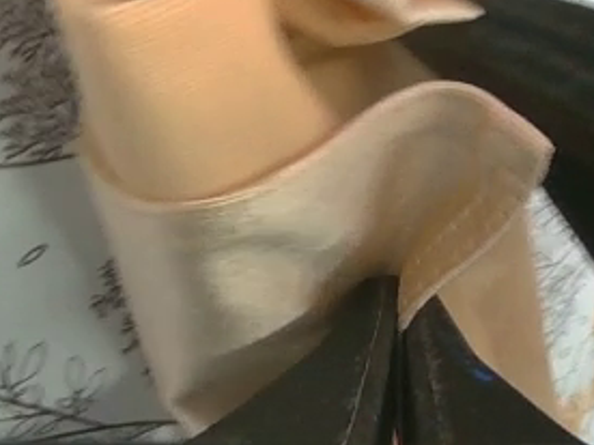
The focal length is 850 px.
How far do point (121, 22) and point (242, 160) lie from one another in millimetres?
22

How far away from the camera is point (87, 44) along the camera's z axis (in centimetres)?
9.0

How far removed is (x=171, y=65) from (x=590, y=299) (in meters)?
0.244

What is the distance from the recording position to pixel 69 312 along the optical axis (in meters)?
0.121

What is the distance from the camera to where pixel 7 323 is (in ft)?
0.375

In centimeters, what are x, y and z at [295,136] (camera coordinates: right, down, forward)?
(0.0, -1.1, 10.5)

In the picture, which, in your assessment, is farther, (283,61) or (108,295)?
(108,295)

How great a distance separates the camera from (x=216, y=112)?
0.097 metres

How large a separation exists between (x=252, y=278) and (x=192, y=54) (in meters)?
0.031

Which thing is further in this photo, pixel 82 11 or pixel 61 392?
pixel 61 392

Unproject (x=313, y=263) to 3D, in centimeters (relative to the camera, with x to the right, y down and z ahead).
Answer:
(0.2, 0.5, 11.4)

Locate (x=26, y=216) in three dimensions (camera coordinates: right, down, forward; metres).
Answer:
(-0.034, -0.001, 0.112)

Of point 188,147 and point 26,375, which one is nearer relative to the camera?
point 188,147

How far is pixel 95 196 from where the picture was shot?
4.21 inches

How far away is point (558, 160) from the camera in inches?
5.52

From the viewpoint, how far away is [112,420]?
13.3cm

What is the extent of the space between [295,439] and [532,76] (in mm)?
67

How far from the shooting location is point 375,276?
4.83 inches

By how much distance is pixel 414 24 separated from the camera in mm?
123

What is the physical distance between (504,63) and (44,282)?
0.071m

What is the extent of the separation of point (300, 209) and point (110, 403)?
0.156 ft
